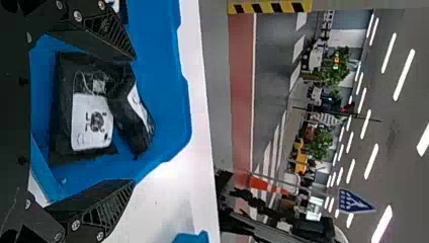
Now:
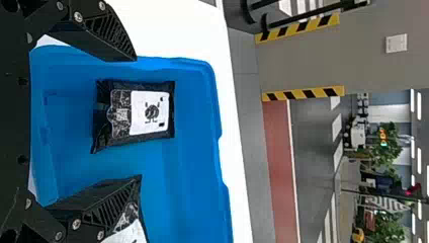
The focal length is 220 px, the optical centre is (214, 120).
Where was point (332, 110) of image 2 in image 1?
[297, 31]
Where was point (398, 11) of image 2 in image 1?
out of view
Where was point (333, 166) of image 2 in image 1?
[289, 87]
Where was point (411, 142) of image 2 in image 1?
[358, 66]
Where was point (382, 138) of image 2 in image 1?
[336, 61]
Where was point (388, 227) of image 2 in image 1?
[322, 137]
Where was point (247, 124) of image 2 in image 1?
[211, 37]
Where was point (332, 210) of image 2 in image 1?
[282, 124]
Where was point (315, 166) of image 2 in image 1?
[273, 85]
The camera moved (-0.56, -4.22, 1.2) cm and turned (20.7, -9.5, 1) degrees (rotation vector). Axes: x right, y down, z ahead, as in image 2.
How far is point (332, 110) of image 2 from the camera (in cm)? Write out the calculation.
In image 1: (297, 31)
Lens distortion: small
Corrected for the turn = (297, 31) rotated by (-20.7, 9.5, -1) degrees = (333, 110)
Disparity in x = 333 − 332 = 1 px, too small to triangulate
Depth ≈ 626.5 cm
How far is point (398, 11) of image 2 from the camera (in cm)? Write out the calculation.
In image 1: out of view, so can't triangulate
Depth ≈ 164.0 cm
